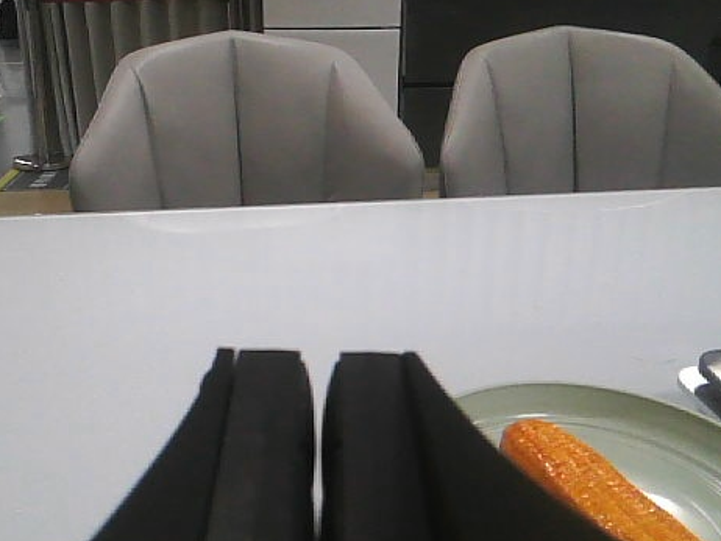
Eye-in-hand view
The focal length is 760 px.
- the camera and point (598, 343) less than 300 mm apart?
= no
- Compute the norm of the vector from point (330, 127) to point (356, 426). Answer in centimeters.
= 106.2
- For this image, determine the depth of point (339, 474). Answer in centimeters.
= 9.0
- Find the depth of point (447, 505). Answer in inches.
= 3.1
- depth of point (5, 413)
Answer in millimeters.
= 481
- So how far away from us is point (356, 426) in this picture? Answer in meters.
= 0.098
